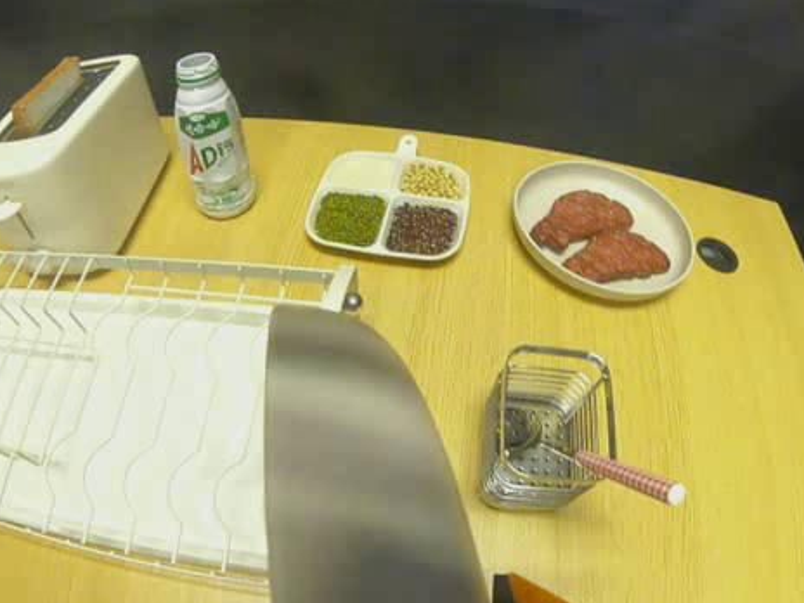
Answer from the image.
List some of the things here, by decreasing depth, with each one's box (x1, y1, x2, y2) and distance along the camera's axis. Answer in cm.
white divided plate: [513, 161, 695, 302], 60.2 cm
white divided plate: [307, 135, 471, 262], 57.5 cm
wire mesh basket: [480, 345, 617, 509], 44.5 cm
white bottle: [175, 52, 256, 218], 43.0 cm
bread slice: [12, 55, 81, 137], 35.2 cm

